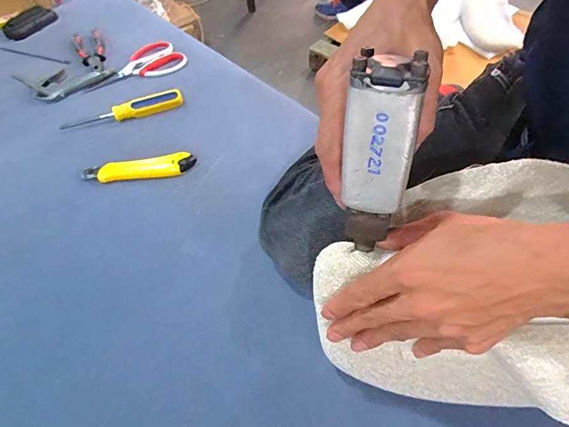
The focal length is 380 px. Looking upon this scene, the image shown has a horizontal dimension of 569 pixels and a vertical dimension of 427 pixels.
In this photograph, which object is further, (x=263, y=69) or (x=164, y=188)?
(x=263, y=69)

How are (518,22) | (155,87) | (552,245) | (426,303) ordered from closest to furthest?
(552,245)
(426,303)
(155,87)
(518,22)

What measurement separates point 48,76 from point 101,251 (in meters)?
0.42

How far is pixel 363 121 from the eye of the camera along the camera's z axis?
0.21m

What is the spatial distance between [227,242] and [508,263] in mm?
360

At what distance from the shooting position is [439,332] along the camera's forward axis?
0.780 ft

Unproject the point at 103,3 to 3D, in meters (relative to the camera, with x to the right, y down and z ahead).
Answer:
(-0.433, -0.505, 0.930)

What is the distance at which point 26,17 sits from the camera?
0.83 m

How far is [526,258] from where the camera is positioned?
0.21 meters

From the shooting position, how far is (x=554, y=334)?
0.25m

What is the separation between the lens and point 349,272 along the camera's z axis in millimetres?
278

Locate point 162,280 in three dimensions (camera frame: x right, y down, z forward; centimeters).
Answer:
(-15.6, 8.5, 49.1)

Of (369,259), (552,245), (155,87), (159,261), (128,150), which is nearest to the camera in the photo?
(552,245)

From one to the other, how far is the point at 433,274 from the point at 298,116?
473 millimetres

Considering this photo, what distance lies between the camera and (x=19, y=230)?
54.6cm

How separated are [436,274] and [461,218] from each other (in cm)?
4.2

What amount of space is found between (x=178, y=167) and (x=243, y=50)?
6.139 feet

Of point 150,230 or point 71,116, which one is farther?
point 71,116

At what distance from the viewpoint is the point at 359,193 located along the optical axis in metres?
0.23

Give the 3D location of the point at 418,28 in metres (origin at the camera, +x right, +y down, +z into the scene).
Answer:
(0.086, -0.119, 0.236)

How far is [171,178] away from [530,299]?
49.1 cm

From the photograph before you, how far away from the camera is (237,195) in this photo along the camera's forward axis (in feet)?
1.82

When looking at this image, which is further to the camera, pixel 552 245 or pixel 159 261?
pixel 159 261
